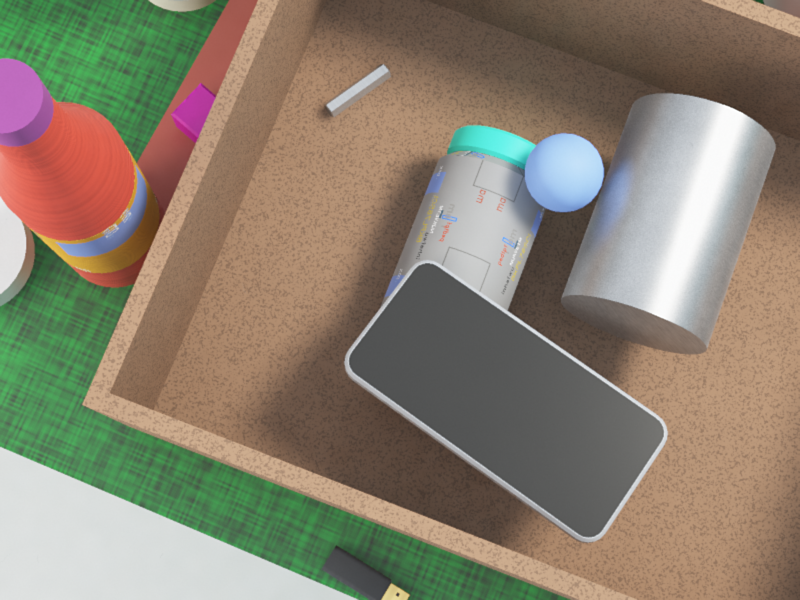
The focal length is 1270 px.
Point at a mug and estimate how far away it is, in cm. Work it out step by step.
Position in the image: (670, 223)
Opposite edges: (628, 340), (710, 101)
Apparent size = √((710 - 628)² + (340 - 101)²) = 253 px
Real size ≈ 13.1 cm
Depth = focal length × real size / apparent size = 1270 × 13.1 / 253 = 65.8 cm
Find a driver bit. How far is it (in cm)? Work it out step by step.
Position in the image: (357, 90)
Opposite edges: (327, 111), (387, 69)
Apparent size = √((387 - 327)² + (111 - 69)²) = 73 px
Real size ≈ 4.3 cm
Depth = focal length × real size / apparent size = 1270 × 4.3 / 73 = 74.8 cm
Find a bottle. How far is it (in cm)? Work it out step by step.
Position in the image: (73, 181)
Opposite edges: (21, 220), (111, 124)
Apparent size = √((111 - 21)² + (220 - 124)²) = 132 px
Real size ≈ 5.9 cm
Depth = focal length × real size / apparent size = 1270 × 5.9 / 132 = 56.8 cm
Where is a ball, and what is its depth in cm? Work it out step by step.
Position in the image: (564, 172)
Opposite edges: (525, 173), (602, 173)
Apparent size = 602 - 525 = 77 px
Real size ≈ 3.9 cm
Depth = focal length × real size / apparent size = 1270 × 3.9 / 77 = 64.3 cm
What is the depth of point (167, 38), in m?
0.733
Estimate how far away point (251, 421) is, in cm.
69.2
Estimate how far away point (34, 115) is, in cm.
48.3
